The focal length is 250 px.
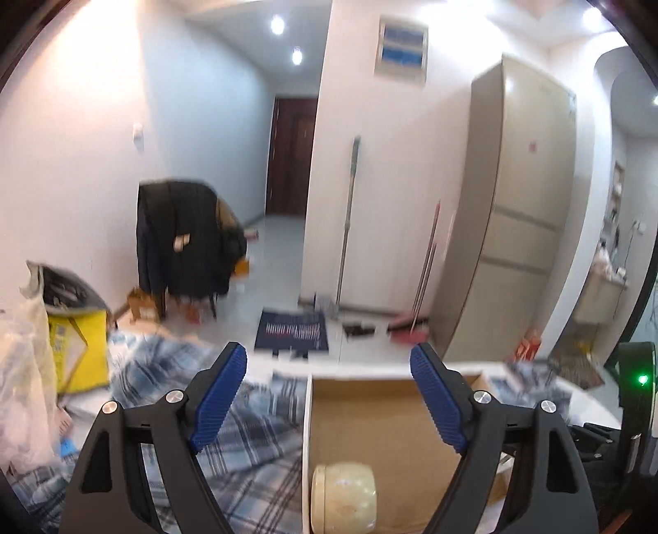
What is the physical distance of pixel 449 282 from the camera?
1.42 m

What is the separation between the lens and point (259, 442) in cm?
22.0

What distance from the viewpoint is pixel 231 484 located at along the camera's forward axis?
168 mm

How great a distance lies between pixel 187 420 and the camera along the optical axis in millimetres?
64

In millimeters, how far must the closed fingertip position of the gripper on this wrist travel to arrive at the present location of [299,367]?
239

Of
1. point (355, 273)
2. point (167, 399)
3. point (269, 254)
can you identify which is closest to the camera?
point (167, 399)

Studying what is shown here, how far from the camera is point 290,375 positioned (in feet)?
1.07

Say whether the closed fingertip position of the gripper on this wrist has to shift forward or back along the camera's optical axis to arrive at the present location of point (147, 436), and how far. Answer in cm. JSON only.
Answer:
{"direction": "back", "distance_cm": 7.5}

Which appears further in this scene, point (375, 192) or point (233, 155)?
point (233, 155)

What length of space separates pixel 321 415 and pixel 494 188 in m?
1.16

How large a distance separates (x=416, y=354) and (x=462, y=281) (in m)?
1.31

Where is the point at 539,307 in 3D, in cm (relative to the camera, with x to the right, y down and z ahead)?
(144.8, 20.3, 127.8)

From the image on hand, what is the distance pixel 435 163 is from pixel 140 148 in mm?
2015

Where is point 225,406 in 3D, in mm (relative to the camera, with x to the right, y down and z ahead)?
(-41, 51, 85)

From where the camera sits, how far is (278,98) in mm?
3380

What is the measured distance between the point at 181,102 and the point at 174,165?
0.58 metres

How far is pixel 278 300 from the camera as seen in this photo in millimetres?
1850

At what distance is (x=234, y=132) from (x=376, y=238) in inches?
92.49

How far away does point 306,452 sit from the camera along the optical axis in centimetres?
18.6

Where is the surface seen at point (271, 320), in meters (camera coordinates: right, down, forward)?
(-0.376, 0.282, 1.622)

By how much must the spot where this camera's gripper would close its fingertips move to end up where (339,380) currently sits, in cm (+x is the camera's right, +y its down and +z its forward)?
(1.3, 8.4, 14.2)

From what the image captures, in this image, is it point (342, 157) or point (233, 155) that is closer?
point (342, 157)

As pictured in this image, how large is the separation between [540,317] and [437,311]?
0.79 metres

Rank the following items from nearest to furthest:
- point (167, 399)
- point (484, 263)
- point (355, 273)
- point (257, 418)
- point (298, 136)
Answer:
point (167, 399)
point (257, 418)
point (484, 263)
point (355, 273)
point (298, 136)

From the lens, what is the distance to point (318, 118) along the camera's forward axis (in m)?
1.30

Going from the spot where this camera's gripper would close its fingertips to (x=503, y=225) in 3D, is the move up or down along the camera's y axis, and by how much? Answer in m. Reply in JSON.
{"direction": "up", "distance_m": 0.278}

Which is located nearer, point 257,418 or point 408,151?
point 257,418
